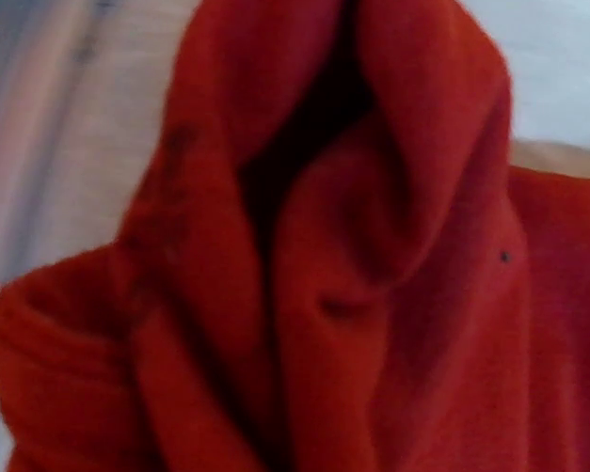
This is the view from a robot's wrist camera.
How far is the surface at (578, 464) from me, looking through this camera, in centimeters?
16.1
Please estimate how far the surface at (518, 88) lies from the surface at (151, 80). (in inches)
4.4
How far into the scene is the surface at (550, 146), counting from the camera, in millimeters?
185
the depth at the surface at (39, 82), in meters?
0.169
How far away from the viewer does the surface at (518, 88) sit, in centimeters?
18.5
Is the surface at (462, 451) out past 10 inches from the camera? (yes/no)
no
